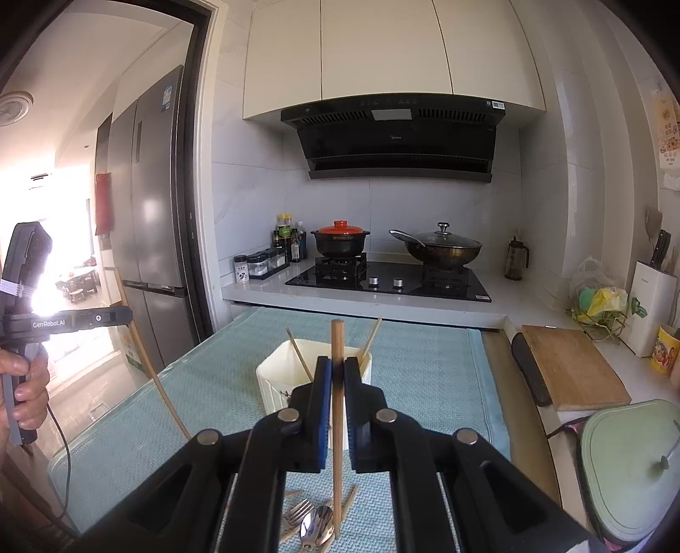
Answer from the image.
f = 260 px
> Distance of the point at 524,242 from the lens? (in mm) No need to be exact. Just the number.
964
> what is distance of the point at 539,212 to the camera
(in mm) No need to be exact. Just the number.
787
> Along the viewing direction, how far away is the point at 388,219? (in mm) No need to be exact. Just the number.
1252
